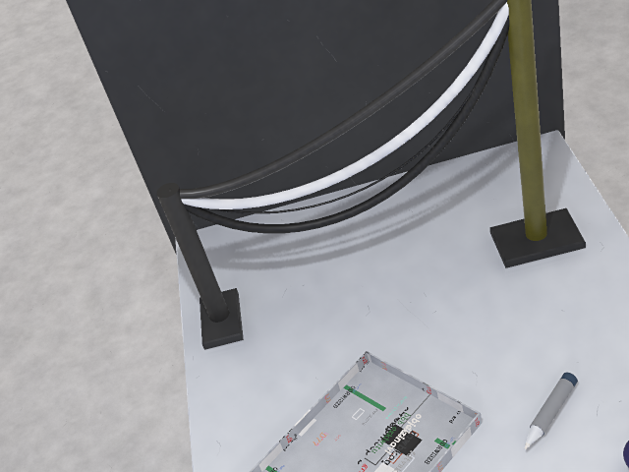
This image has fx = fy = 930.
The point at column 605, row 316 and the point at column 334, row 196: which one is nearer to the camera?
point at column 605, row 316
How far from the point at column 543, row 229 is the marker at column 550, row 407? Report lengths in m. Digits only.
0.29
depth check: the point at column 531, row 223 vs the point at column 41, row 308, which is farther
point at column 41, row 308
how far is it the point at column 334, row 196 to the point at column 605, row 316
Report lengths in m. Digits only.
0.48
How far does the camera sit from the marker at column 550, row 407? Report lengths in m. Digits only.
1.09
